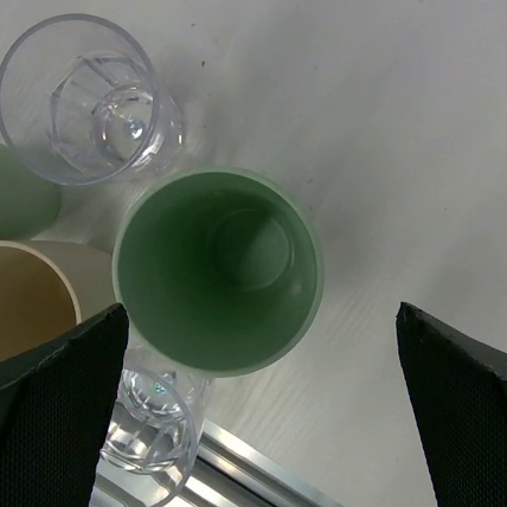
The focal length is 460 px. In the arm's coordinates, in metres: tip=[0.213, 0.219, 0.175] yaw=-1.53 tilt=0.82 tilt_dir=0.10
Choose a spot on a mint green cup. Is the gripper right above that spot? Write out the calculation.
Mint green cup: pixel (217, 269)
Going straight down, the gripper lands at: (278, 268)
Error right in the image ~ -0.041 m
Error up in the image ~ 0.000 m
Image right, in the arm's axes = (cos(yaw), sin(yaw)) = (cos(-1.53), sin(-1.53)) = (0.041, -0.999)
Image up, in the arm's axes = (-sin(yaw), cos(yaw)) = (0.999, 0.041)
Move = error right * image right + error up * image up = -0.041 * (0.041, -0.999) + 0.000 * (0.999, 0.041) = (-0.002, 0.041) m
New position = tip + move = (0.213, 0.219) + (-0.002, 0.041) = (0.211, 0.260) m
Distance to move = sqrt((-0.002)**2 + 0.041**2) = 0.041 m
Lined up (within 0.02 m)? 0.041 >= 0.02, so no
